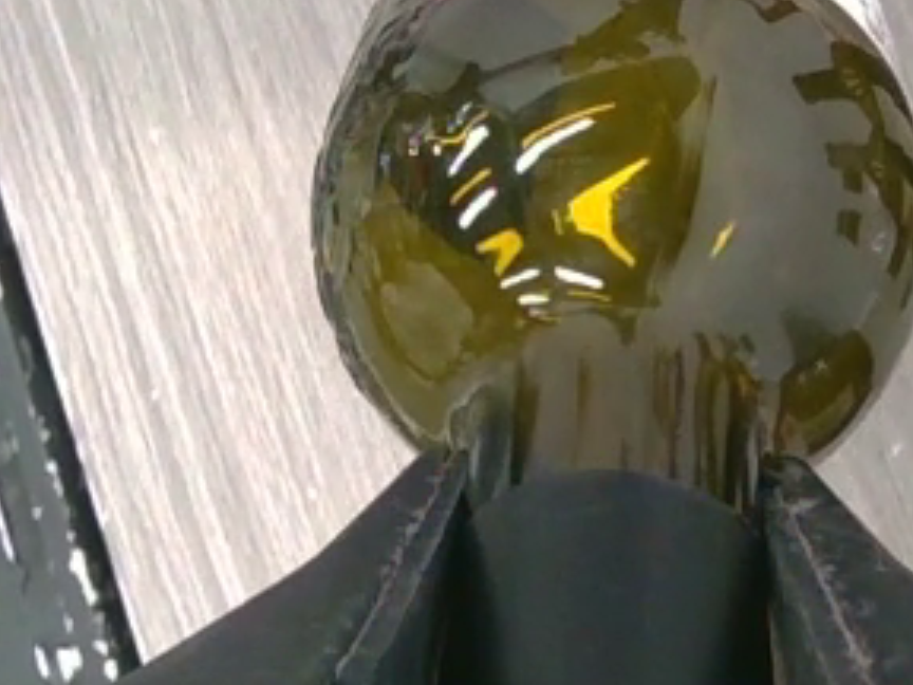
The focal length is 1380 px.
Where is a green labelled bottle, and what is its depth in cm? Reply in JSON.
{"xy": [616, 188], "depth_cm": 14.3}
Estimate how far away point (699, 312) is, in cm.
13.9
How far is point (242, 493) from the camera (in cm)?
38.1
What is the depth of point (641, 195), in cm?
14.2
